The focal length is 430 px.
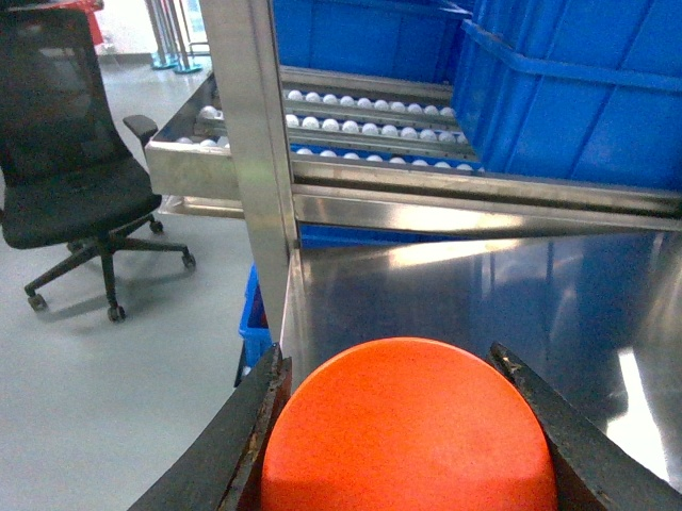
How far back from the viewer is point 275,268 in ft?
2.015

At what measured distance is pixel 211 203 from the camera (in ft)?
2.015

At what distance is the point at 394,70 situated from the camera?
994 millimetres

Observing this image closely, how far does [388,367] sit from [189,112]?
0.741 metres

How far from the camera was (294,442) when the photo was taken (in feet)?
0.221

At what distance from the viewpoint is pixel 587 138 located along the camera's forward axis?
0.616 m

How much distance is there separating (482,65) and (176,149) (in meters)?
0.503

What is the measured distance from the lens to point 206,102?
799 millimetres

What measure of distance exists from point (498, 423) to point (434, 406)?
0.011 metres

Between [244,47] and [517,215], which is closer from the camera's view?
[244,47]

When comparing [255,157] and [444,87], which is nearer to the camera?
[255,157]

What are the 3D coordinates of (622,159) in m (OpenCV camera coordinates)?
(0.405, -0.158, 0.632)

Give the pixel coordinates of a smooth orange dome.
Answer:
(409,437)

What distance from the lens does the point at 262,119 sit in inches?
18.81

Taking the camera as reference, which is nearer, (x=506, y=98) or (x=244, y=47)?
(x=244, y=47)

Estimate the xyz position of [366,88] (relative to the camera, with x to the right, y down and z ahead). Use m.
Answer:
(0.033, -0.390, 0.944)

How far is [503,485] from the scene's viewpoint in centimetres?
6.4

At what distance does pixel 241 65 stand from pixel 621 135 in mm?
530
